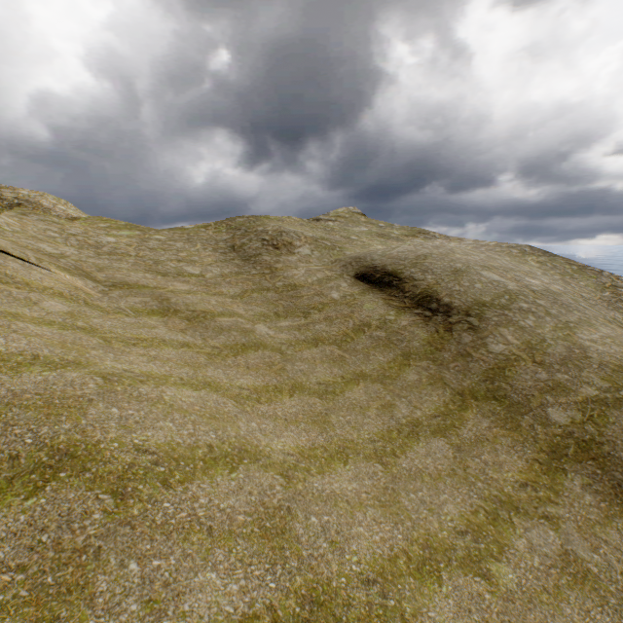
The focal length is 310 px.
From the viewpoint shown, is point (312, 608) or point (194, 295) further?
point (194, 295)

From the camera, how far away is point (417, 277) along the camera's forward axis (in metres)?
20.2

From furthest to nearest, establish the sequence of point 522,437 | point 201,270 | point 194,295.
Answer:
1. point 201,270
2. point 194,295
3. point 522,437

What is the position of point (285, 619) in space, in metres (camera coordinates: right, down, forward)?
(-0.39, 4.64, 4.70)

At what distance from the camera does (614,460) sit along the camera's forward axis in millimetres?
9531

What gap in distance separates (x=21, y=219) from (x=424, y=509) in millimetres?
27299

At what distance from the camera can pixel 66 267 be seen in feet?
48.1

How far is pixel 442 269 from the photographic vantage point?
20.6m

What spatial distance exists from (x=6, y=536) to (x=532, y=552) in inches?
405

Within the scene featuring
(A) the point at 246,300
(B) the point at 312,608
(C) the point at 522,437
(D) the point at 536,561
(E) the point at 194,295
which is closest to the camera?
(B) the point at 312,608

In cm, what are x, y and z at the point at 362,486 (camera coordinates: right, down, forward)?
(130, 443, 790)

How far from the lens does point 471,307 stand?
16875 millimetres

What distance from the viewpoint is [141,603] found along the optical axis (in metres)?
4.14

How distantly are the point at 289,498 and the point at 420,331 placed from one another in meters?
11.5

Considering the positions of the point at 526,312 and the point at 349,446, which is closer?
the point at 349,446

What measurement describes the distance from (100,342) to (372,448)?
29.2 ft

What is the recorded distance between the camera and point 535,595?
6.53 meters

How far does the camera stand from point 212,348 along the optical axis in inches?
488

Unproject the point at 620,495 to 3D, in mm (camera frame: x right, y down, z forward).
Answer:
(8651, 5163, 8719)

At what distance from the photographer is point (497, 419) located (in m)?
11.2

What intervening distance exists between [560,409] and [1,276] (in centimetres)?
2034

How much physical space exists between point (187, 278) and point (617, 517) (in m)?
20.6

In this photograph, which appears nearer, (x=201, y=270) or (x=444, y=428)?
(x=444, y=428)
